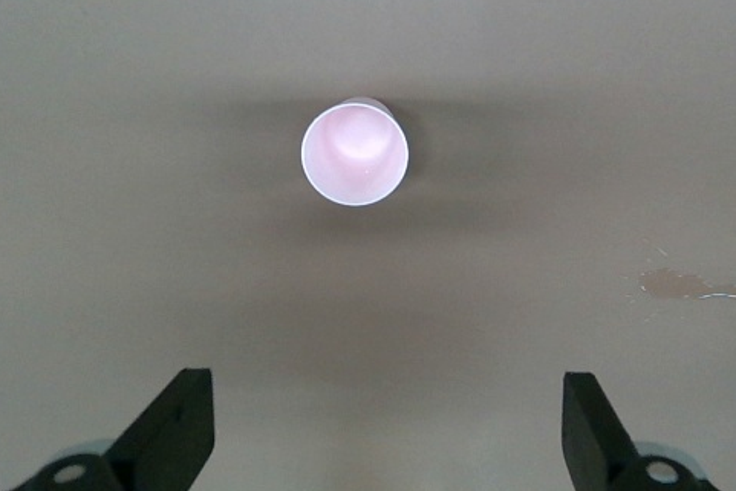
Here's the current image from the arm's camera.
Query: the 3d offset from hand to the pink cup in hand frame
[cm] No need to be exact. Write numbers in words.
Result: Left: five centimetres, up: five centimetres and forward: thirty-four centimetres
